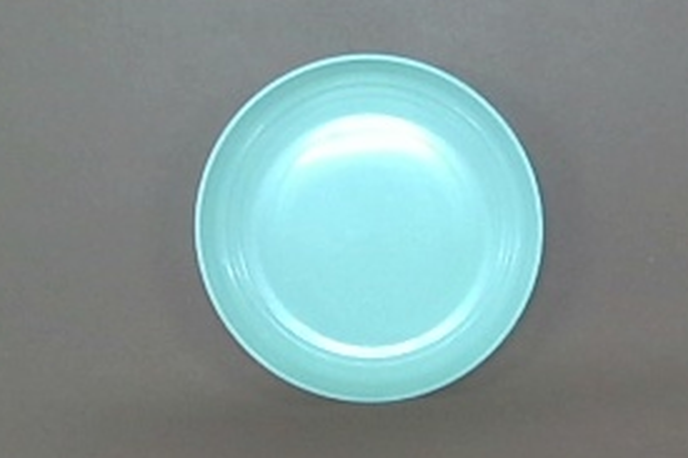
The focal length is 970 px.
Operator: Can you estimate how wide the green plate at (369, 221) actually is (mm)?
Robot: 197 millimeters
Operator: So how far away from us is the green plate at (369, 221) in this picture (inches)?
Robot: 22.5 inches
